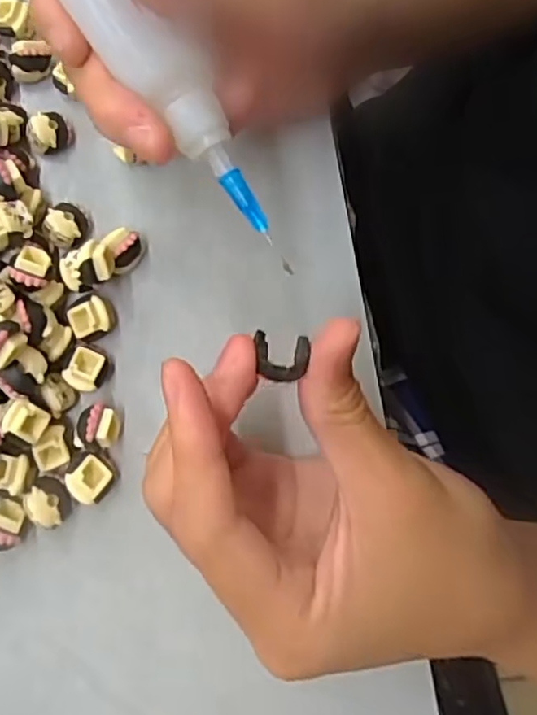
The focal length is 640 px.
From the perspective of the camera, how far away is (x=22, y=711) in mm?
245

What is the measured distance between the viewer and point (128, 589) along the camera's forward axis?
0.818 ft

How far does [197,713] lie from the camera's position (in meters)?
0.256

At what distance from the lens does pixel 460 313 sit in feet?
1.238

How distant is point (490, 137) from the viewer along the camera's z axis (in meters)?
0.338

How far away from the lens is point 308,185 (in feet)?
0.842

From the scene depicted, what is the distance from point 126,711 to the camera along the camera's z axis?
0.824ft

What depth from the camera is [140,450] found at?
247mm

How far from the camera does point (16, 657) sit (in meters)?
0.244

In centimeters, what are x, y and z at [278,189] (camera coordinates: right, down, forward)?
(0.4, -7.0, 25.5)

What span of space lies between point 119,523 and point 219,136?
0.149 meters

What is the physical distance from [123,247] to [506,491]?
9.64 inches

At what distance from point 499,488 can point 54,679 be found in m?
0.234

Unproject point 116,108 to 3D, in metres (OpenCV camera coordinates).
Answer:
(-0.038, -0.063, 0.149)

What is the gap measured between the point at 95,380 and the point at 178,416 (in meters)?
0.082

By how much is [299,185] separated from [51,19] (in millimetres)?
129

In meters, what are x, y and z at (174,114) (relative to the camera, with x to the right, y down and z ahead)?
(-0.024, -0.063, 0.155)
